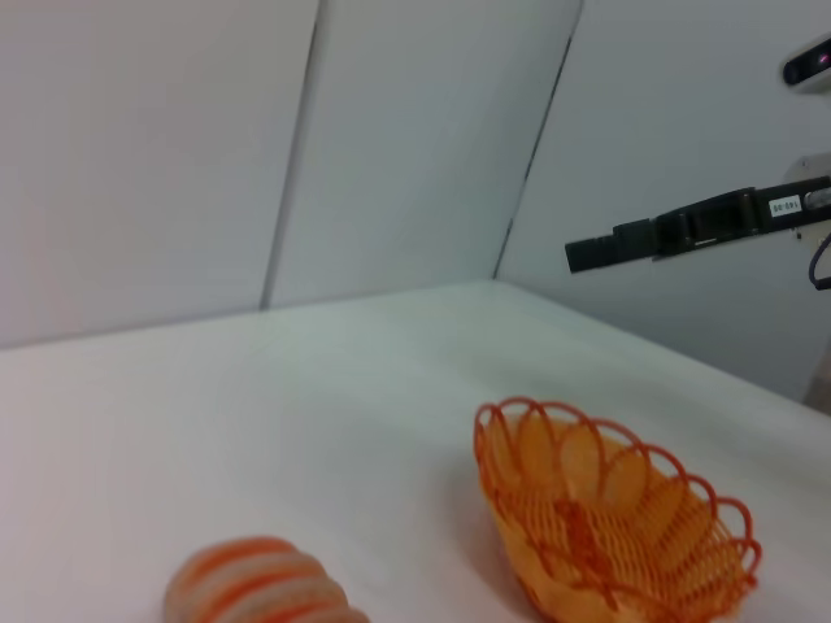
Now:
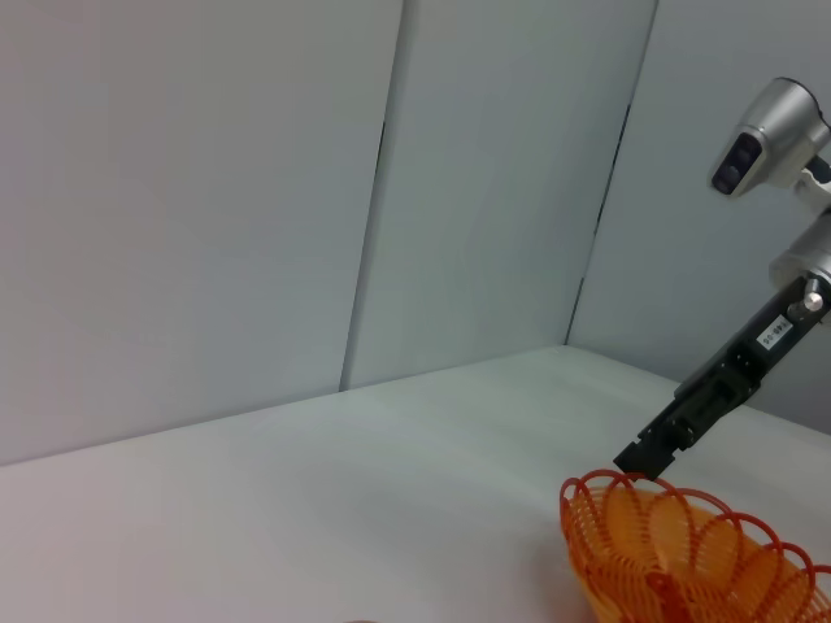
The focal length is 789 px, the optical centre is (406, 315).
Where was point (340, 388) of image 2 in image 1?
[261, 307]
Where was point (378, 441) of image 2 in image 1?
[297, 362]
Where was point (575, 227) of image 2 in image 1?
[513, 160]
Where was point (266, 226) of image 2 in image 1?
[186, 126]
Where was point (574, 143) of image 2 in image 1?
[518, 70]
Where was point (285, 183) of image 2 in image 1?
[208, 80]
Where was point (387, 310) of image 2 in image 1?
[315, 229]
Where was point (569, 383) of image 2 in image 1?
[495, 316]
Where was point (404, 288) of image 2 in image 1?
[333, 208]
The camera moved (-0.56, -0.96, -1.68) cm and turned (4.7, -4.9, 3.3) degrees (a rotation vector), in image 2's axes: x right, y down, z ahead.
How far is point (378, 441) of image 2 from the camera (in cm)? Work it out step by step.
In image 1: (297, 362)
Lens distortion: small
Corrected for the turn = (297, 362) rotated by (-4.7, 4.9, -3.3) degrees = (369, 431)
Shift in y = 431 - 441 = -10 px
Pixels from centre = 431 - 315 = 116 px
Depth = (focal length * move down - pixels from centre * move ahead) / shift = (789 * (-0.96) - 116 * (-1.68)) / (-10) = (-757.44 - (-194.88)) / (-10) = -562.56 / (-10) = 56.3 cm
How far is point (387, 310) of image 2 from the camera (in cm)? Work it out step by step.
In image 1: (315, 229)
Lens distortion: small
Corrected for the turn = (315, 229) rotated by (-4.7, 4.9, -3.3) degrees = (380, 298)
Shift in y = 298 - 310 = -12 px
Pixels from centre = 298 - 315 = -17 px
Depth = (focal length * move down - pixels from centre * move ahead) / shift = (789 * (-0.96) - (-17) * (-1.68)) / (-12) = (-757.44 - 28.56) / (-12) = -786 / (-12) = 65.5 cm
